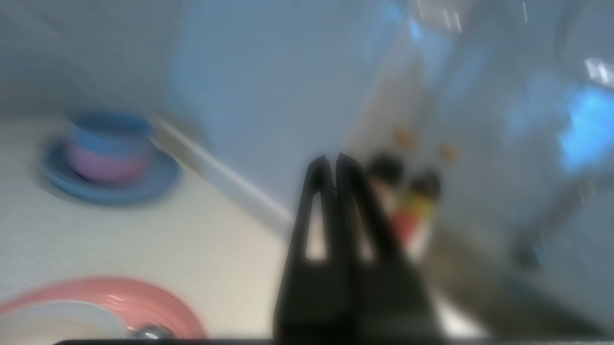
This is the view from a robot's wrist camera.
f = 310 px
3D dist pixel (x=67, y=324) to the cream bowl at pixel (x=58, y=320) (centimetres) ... 0.8
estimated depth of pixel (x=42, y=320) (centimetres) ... 27.6
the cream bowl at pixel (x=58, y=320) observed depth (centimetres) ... 28.1
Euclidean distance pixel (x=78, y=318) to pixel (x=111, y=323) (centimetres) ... 2.8
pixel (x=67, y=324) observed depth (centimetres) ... 28.2
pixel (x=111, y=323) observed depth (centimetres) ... 29.4
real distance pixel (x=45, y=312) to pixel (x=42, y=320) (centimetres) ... 0.7
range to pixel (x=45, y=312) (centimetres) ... 27.9
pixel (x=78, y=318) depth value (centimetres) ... 28.6
